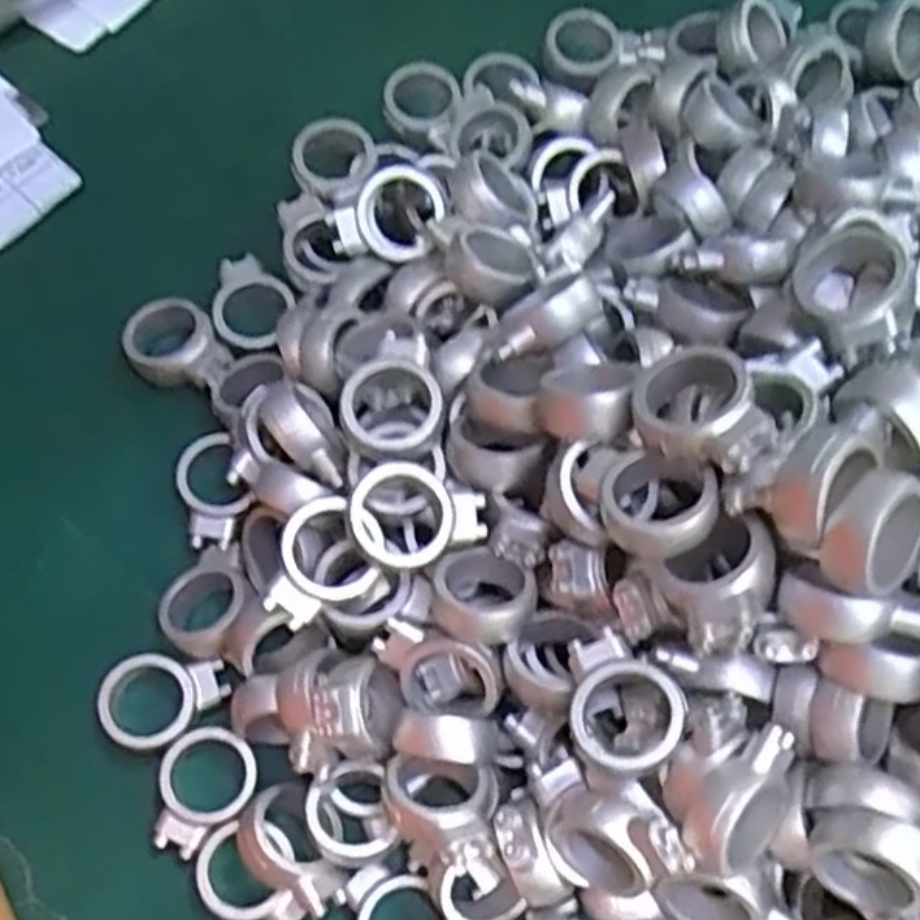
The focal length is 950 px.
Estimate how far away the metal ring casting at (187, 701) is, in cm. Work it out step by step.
Edge pixels: (96, 693), (227, 693)
Real size ≈ 3.6 cm
Size in pixels = 227 - 96 = 131 px
Distance from the camera = focal length * real size / size in pixels = 950 * 3.6 / 131 = 26.1 cm
